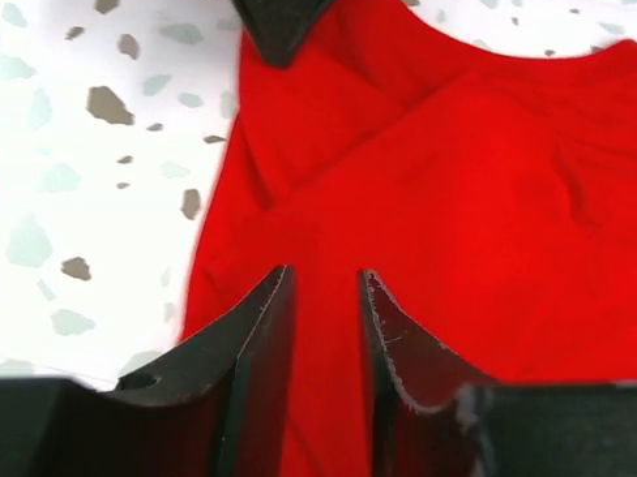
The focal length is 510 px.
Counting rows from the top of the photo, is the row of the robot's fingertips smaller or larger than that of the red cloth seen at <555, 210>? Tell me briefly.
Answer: The row number is larger for the robot's fingertips.
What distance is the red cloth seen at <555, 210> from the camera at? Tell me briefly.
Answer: That's 0.233 meters.
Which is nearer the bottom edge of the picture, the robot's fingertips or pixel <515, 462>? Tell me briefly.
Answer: Pixel <515, 462> is closer to the bottom edge than the robot's fingertips.
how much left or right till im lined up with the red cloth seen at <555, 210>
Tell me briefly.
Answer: Approximately 0.101 meters to the right.
